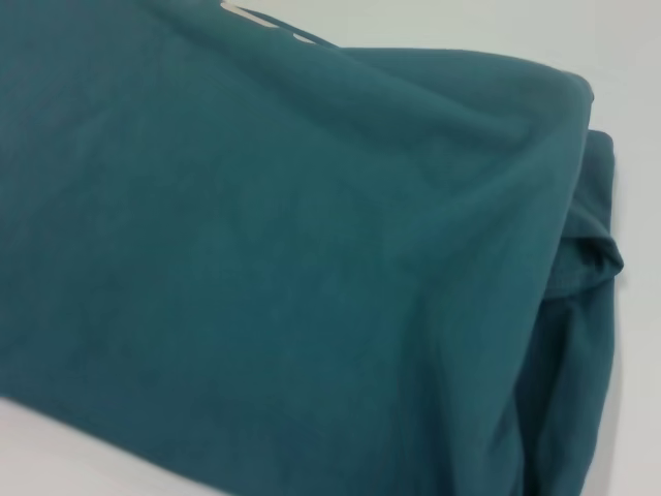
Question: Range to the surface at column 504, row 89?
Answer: about 386 mm

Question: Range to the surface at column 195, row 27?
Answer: about 381 mm

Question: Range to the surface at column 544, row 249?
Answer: about 326 mm

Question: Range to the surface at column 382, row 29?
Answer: about 406 mm

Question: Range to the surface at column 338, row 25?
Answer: about 402 mm

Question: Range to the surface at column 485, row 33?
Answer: about 426 mm

